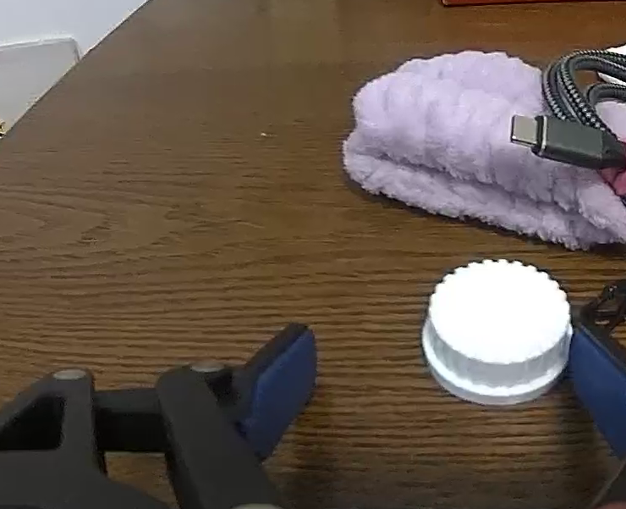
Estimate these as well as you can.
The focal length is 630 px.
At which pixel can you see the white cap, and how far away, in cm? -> (497, 345), 15 cm
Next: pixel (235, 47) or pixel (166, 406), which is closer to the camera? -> pixel (166, 406)
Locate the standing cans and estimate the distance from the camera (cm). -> I don't see the standing cans anywhere in the frame.
